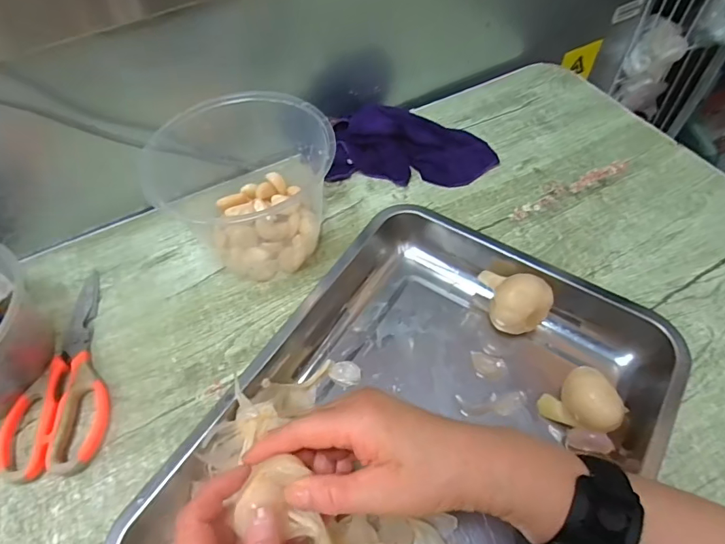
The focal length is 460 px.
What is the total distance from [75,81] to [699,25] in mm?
1058

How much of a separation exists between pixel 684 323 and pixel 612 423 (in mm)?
159

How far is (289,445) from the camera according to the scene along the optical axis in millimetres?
281

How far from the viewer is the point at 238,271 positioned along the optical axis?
475 mm

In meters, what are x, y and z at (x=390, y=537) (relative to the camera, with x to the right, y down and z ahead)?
(0.020, 0.189, 0.327)

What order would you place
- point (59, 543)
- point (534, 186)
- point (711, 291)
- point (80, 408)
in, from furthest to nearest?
point (534, 186)
point (711, 291)
point (80, 408)
point (59, 543)

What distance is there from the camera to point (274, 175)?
509 mm

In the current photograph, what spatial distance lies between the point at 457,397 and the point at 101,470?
0.30m

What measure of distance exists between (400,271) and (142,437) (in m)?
0.28

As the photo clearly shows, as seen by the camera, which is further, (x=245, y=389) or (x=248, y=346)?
(x=248, y=346)

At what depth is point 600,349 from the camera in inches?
16.17

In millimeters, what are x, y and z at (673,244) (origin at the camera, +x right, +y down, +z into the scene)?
(328, -29, 486)

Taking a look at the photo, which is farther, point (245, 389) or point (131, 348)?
point (131, 348)

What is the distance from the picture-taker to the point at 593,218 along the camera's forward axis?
511 millimetres

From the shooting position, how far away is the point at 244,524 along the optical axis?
262 millimetres

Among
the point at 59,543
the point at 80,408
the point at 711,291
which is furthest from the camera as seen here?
the point at 711,291

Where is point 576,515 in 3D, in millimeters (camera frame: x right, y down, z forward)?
(118, 135, 255)

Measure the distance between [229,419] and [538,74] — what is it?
0.62 m

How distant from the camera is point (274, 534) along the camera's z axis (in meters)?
0.26

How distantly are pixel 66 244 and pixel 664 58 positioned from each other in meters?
0.95

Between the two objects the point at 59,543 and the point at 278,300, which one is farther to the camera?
the point at 278,300

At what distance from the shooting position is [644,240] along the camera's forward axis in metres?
0.49

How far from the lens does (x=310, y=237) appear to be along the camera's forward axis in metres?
0.48
